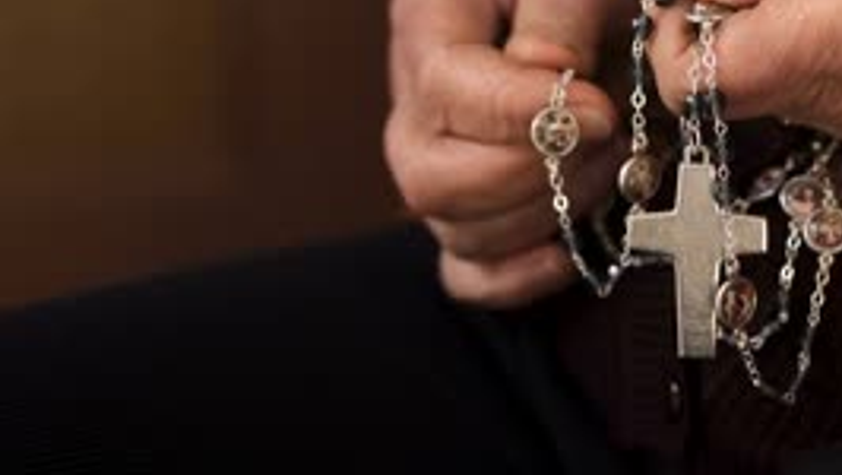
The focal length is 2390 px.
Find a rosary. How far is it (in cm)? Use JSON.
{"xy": [704, 210], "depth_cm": 57.2}
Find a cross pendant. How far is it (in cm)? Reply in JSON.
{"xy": [694, 251], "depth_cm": 57.3}
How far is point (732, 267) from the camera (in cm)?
57.1
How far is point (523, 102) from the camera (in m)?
0.596
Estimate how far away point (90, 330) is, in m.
0.634
